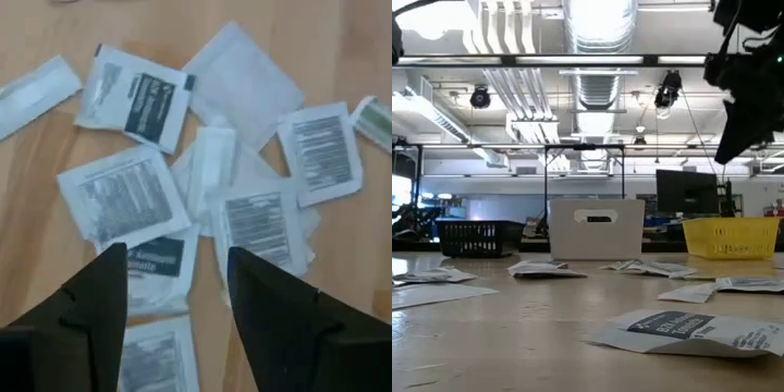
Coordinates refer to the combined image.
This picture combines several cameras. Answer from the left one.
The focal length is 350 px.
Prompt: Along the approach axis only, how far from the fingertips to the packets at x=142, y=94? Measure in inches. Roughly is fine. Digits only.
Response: 4

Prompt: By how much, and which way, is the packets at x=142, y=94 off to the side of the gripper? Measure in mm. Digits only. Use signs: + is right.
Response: -15

